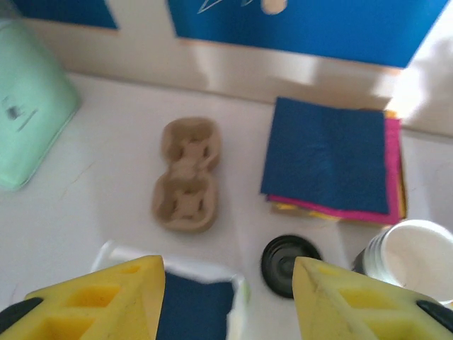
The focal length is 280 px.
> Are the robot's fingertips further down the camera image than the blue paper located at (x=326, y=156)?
yes
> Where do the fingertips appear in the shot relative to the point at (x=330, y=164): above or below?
below
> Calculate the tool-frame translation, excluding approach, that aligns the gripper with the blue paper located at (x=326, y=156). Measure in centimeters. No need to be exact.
right 17, down 12
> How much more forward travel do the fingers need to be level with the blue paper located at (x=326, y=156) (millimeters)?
360
